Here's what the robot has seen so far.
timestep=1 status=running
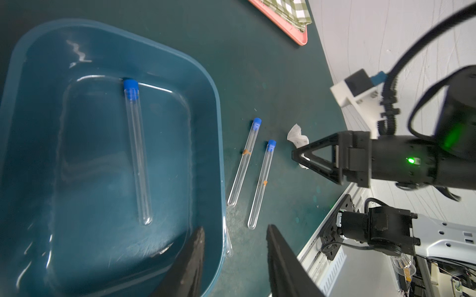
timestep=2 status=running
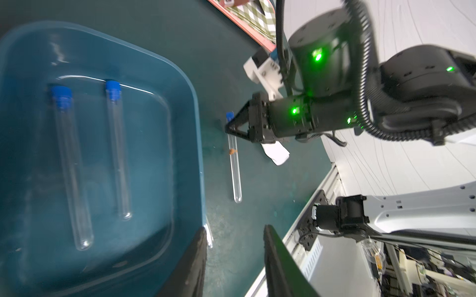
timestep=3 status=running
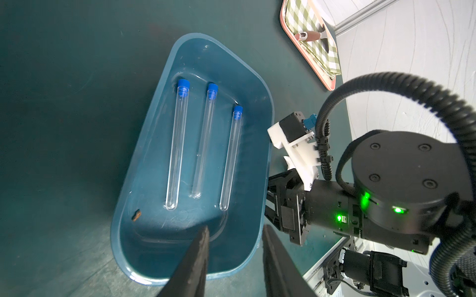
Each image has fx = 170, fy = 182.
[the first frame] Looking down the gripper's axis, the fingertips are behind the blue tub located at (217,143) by 11.1 cm.
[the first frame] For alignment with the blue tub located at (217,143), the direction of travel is left.
